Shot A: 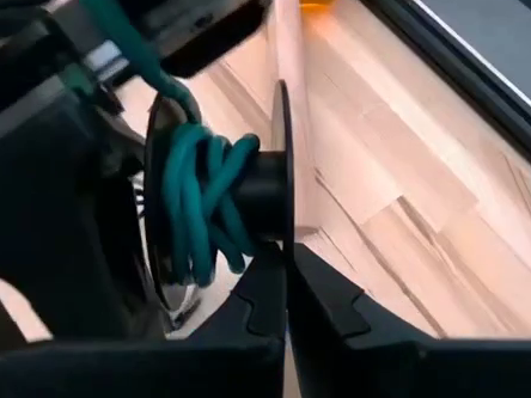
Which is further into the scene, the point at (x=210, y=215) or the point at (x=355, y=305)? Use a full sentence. Of the point at (x=210, y=215) and the point at (x=355, y=305), the camera is farther from the point at (x=210, y=215).
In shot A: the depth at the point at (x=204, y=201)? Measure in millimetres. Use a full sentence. Relative to the camera, the point at (x=204, y=201) sits at a depth of 106 millimetres.
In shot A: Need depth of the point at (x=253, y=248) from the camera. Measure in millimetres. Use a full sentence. The camera sees the point at (x=253, y=248) at a depth of 109 millimetres.
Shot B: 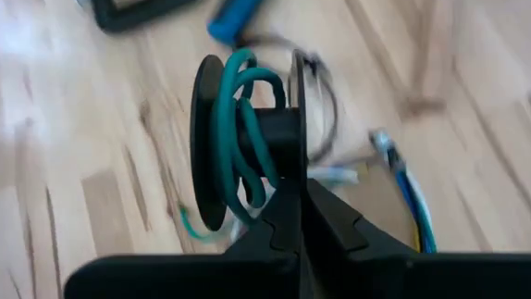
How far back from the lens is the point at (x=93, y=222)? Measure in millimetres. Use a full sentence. Seen from the camera, the point at (x=93, y=222) lies at a depth of 322 millimetres.
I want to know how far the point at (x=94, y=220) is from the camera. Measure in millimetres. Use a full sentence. The camera is separated from the point at (x=94, y=220) by 323 millimetres.
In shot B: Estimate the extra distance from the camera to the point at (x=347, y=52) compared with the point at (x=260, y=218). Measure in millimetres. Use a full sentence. The depth offset of the point at (x=347, y=52) relative to the point at (x=260, y=218) is 213 millimetres.
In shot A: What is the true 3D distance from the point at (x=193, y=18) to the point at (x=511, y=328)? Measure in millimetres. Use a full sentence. Measured point to point, the point at (x=193, y=18) and the point at (x=511, y=328) are 292 millimetres apart.
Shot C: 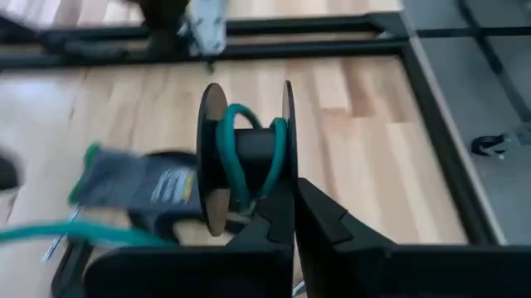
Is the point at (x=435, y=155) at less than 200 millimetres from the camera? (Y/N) N
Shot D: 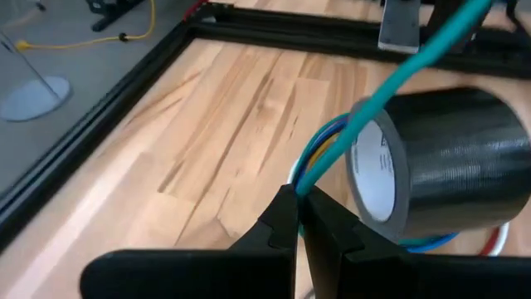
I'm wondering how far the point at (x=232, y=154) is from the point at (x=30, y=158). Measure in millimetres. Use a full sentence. Going straight from the point at (x=30, y=158) to the point at (x=232, y=154) covers 1559 millimetres.
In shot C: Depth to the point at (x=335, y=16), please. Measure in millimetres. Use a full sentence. The estimated depth of the point at (x=335, y=16) from the camera is 441 millimetres.
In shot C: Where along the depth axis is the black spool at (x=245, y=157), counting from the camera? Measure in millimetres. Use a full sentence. In camera coordinates, the black spool at (x=245, y=157) has a depth of 117 millimetres.
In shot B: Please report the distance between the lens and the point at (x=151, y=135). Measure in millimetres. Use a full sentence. From the lens, the point at (x=151, y=135) is about 322 millimetres away.
